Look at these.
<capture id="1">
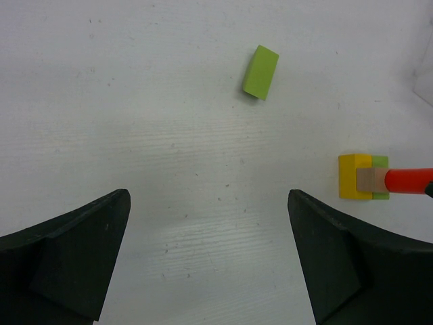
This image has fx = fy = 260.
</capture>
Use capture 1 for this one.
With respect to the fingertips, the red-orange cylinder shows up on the right side of the frame.
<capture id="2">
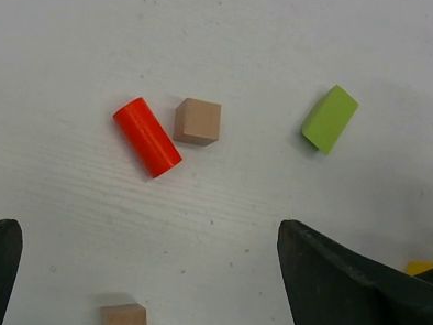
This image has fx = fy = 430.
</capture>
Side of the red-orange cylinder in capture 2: left.
